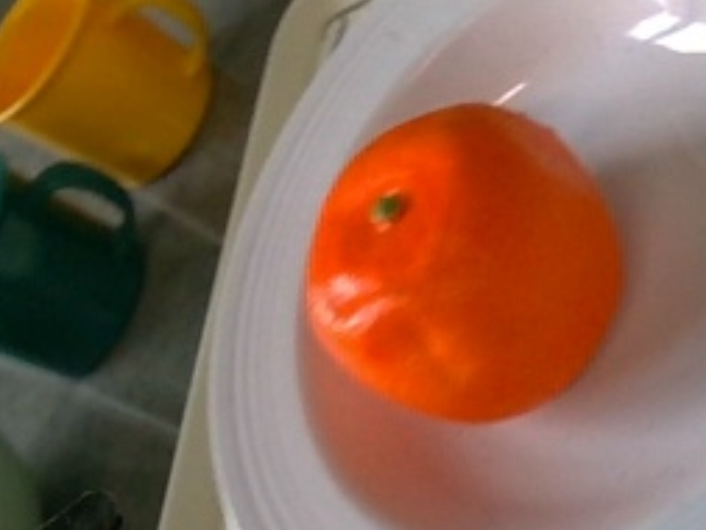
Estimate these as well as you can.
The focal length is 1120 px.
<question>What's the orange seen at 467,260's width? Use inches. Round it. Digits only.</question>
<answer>3</answer>
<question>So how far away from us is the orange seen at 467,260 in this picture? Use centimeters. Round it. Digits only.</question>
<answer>23</answer>
